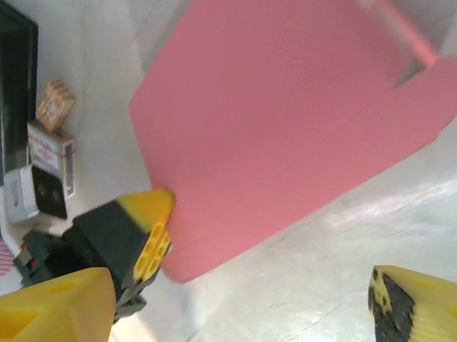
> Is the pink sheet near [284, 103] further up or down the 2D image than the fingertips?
up
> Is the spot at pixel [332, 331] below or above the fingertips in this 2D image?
below
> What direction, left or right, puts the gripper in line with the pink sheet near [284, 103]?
right
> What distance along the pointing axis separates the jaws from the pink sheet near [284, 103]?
roughly 117 mm
